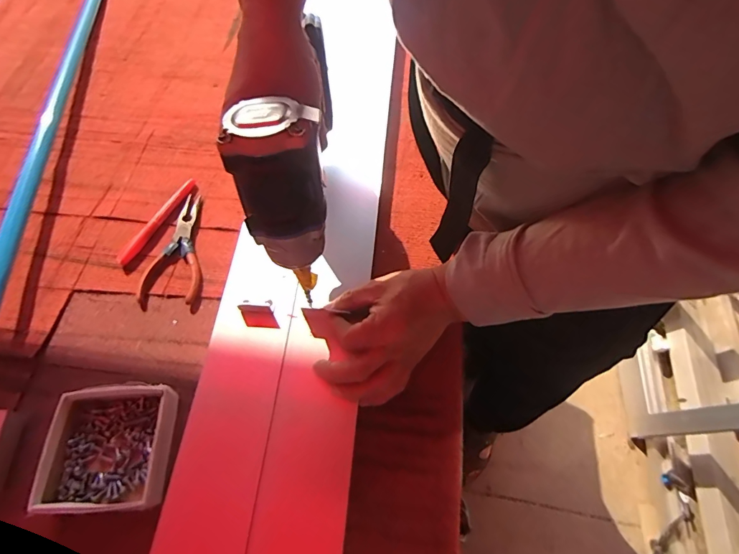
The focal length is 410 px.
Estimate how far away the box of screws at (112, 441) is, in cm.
37.2
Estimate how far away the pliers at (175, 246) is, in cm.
48.7
